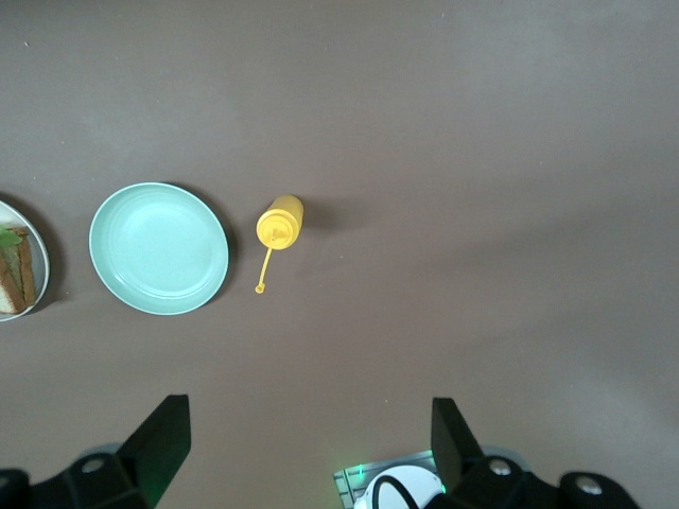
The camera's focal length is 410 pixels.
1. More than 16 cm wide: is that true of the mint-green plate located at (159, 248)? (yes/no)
Yes
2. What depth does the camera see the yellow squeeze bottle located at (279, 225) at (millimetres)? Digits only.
457
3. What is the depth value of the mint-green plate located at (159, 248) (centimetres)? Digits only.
61.0
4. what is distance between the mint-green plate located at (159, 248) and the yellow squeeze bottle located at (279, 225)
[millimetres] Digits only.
256
